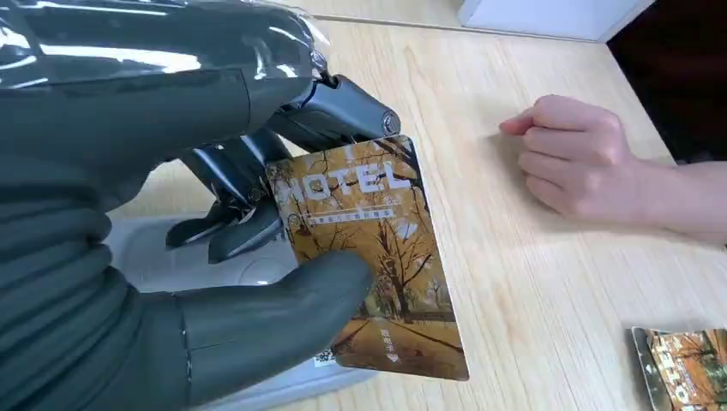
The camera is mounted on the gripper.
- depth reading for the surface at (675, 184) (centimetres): 21.4
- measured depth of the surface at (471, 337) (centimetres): 18.7
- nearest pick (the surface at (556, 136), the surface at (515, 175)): surface at (556, 136)
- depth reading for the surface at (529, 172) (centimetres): 22.6
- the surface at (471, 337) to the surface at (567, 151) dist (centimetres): 11.5
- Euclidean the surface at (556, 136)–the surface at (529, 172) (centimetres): 2.7
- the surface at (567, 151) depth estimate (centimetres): 20.4
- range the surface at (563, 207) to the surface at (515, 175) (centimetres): 3.8
